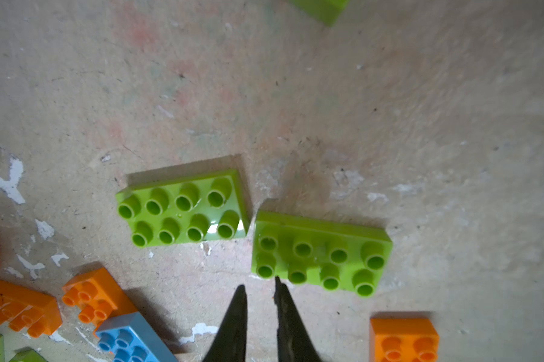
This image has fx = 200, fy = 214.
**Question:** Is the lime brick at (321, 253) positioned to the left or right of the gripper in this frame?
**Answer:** Right.

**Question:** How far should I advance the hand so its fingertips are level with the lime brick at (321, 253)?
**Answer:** 0.4 inches more.

